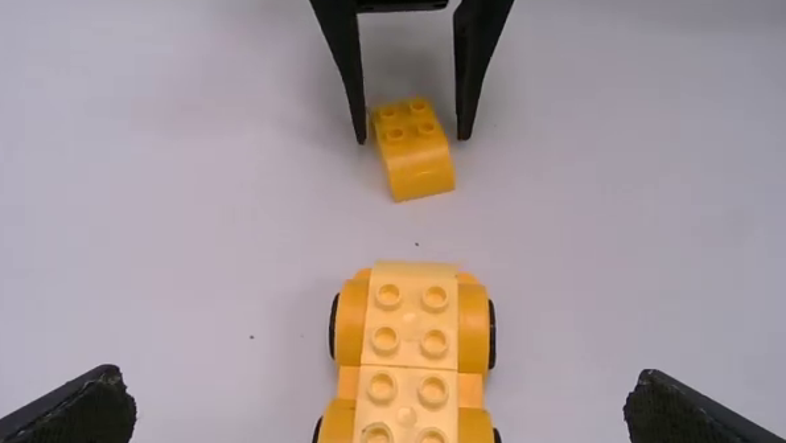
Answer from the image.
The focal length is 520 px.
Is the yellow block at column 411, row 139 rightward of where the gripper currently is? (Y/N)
Y
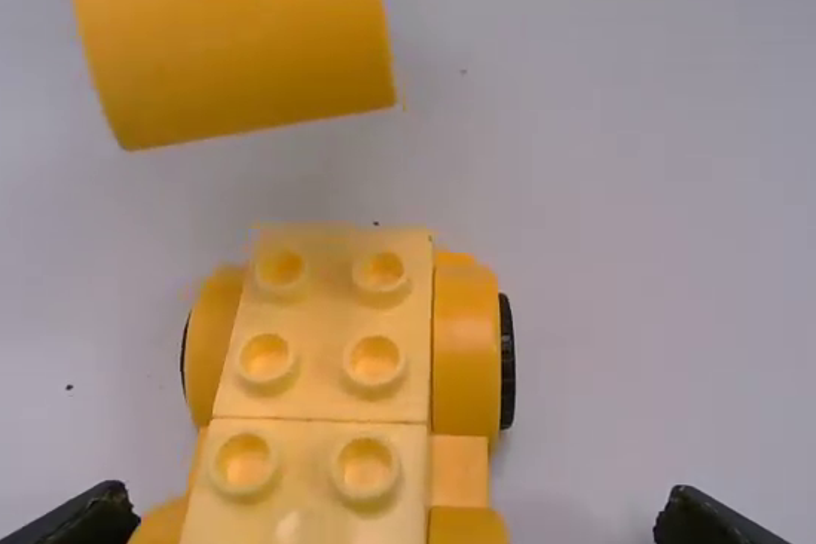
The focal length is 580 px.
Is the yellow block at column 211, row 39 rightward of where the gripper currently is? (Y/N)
N
